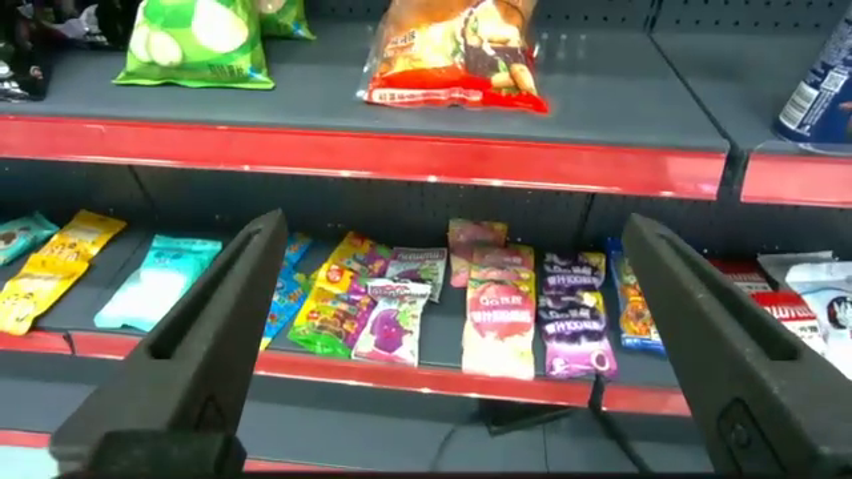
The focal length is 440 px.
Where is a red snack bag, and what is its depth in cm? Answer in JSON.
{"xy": [453, 53], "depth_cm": 40.9}
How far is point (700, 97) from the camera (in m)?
0.450
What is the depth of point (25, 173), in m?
0.898
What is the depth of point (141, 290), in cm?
76.1
